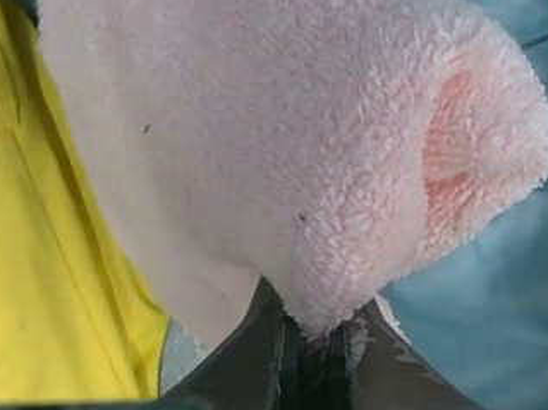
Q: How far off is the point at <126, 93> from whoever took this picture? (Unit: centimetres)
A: 13.7
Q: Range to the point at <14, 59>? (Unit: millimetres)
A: 305
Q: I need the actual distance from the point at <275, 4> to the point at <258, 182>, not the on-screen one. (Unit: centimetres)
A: 2.9
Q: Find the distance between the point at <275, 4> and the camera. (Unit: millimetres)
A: 108
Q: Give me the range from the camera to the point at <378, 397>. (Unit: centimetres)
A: 7.8
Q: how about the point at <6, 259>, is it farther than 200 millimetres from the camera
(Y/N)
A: Y
